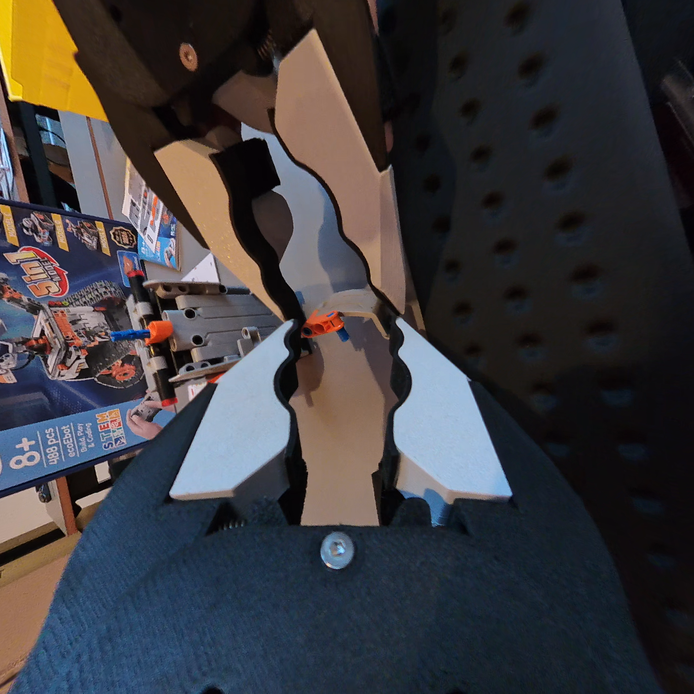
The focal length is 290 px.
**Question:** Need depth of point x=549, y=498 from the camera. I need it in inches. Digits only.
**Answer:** 2.4

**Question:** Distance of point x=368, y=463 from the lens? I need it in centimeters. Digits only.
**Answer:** 22.0

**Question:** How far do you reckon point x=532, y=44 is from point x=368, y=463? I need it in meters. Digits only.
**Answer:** 0.239

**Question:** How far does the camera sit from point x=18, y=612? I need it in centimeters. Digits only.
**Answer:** 445.4

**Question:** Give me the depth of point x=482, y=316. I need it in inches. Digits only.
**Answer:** 5.5

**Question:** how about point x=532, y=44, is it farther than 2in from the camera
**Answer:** Yes

